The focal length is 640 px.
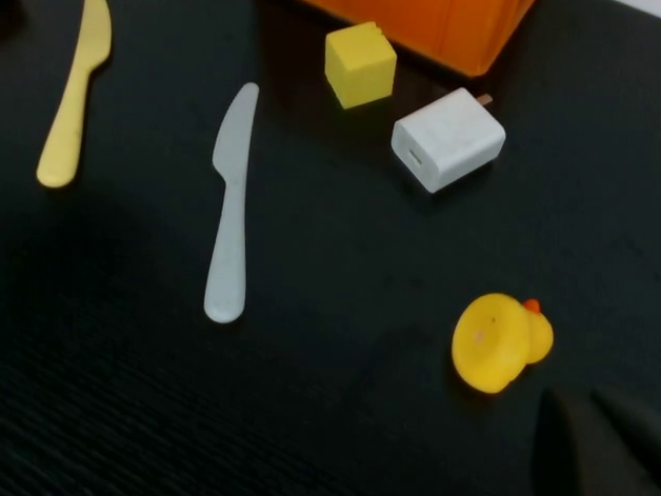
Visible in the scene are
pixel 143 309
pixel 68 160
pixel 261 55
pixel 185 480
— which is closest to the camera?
pixel 185 480

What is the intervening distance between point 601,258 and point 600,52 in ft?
0.586

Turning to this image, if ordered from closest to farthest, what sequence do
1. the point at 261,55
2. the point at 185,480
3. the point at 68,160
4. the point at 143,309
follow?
the point at 185,480 → the point at 143,309 → the point at 68,160 → the point at 261,55

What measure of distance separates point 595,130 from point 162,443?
0.344 meters

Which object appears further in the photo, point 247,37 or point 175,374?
point 247,37

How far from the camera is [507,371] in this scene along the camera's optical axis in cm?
32.3

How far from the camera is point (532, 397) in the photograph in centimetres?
34.9

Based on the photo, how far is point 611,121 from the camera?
0.449 m

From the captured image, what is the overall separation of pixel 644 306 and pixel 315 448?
0.691ft

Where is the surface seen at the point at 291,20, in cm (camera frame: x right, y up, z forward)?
(-2.9, 16.9, 48.1)

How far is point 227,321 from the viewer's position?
0.362 metres

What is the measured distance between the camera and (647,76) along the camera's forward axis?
47.2cm

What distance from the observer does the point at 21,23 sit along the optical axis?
46.6 centimetres

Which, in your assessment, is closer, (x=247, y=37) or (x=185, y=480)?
(x=185, y=480)

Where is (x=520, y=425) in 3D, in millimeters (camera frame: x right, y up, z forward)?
(101, -95, 341)

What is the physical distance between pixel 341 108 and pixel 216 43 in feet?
0.349

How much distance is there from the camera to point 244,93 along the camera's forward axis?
44.5cm

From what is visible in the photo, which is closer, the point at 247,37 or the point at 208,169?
the point at 208,169

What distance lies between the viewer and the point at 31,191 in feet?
1.306

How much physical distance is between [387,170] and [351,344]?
0.125 m

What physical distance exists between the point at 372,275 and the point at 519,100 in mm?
177

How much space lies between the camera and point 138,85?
1.453 feet

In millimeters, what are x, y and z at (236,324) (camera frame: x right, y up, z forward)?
(-53, -44, 362)
